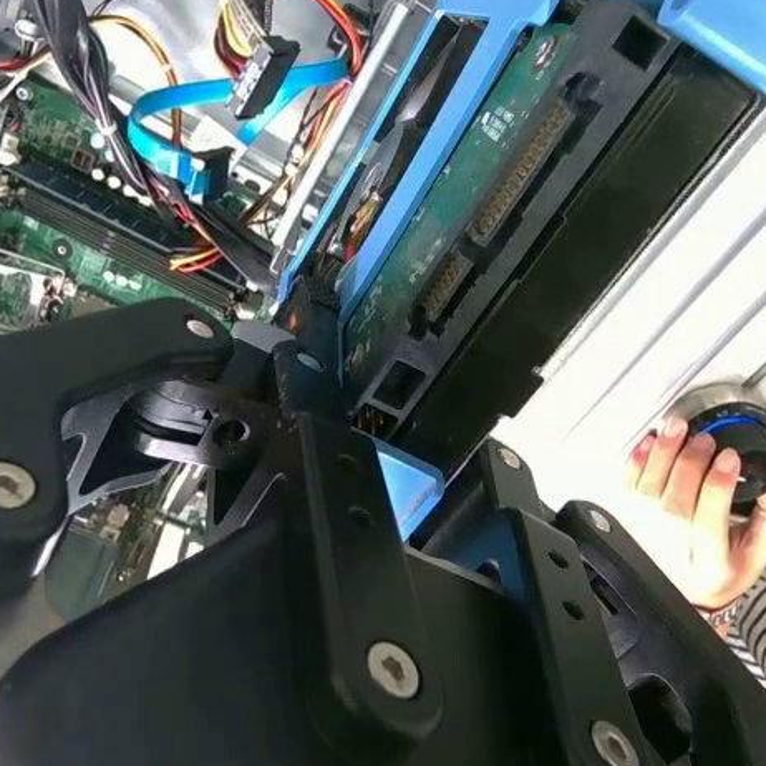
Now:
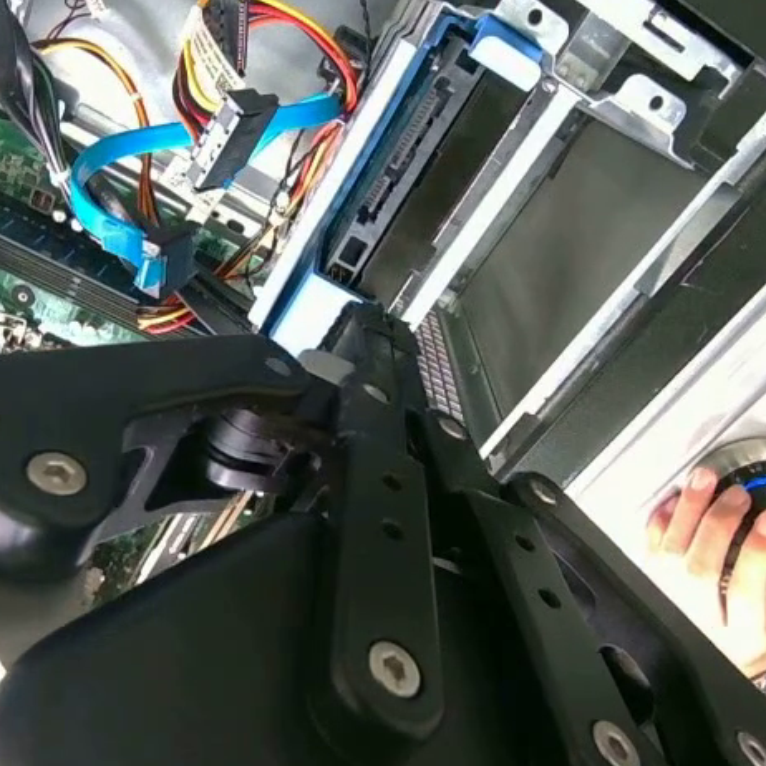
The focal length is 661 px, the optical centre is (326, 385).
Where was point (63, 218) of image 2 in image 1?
[101, 176]
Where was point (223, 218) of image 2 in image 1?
[241, 178]
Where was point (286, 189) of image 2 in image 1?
[300, 143]
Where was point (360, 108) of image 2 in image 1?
[365, 61]
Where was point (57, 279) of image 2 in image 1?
[93, 233]
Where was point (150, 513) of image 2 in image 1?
on the gripper
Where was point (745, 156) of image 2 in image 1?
hidden
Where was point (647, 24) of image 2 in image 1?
out of view
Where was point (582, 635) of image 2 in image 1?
on the gripper
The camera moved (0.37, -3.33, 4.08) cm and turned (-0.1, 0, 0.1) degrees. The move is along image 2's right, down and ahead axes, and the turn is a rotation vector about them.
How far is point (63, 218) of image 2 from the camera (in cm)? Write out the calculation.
Match in image 1: (101, 176)
Lens distortion: small
Without the rotation = (101, 176) rotated by (0.1, 0, -0.1) degrees = (101, 175)
Shift in y = 175 - 218 = -43 px
Pixels from centre = 175 - 385 = -210 px
Depth = (focal length * move down - pixels from centre * move ahead) / shift = (661 * (-3.33) - (-210) * 4.08) / (-43) = (-2201.13 - (-856.8)) / (-43) = -1344.33 / (-43) = 31.3 cm
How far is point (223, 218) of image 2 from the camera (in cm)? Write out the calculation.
Match in image 1: (241, 178)
Lens distortion: small
Without the rotation = (241, 178) rotated by (0.1, 0, -0.1) degrees = (241, 177)
Shift in y = 177 - 218 = -41 px
Pixels from centre = 177 - 385 = -208 px
Depth = (focal length * move down - pixels from centre * move ahead) / shift = (661 * (-3.33) - (-208) * 4.08) / (-41) = (-2201.13 - (-848.64)) / (-41) = -1352.49 / (-41) = 33.0 cm
